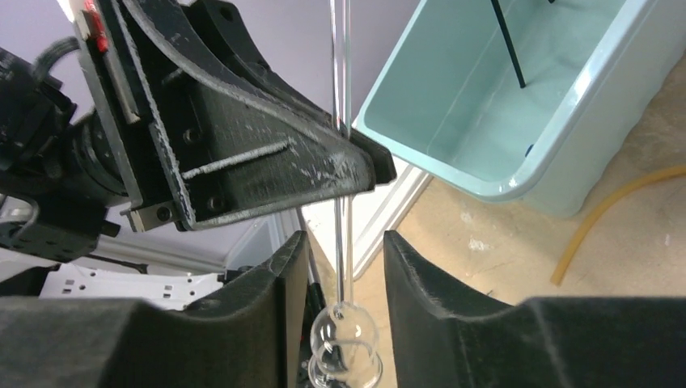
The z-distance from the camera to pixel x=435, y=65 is 0.38 metres.
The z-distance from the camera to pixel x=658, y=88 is 0.30 metres.
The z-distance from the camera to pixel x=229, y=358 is 0.06 metres.
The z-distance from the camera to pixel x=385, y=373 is 0.42 metres.
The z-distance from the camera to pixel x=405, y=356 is 0.09 metres.
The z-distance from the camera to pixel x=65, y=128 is 0.19 metres.
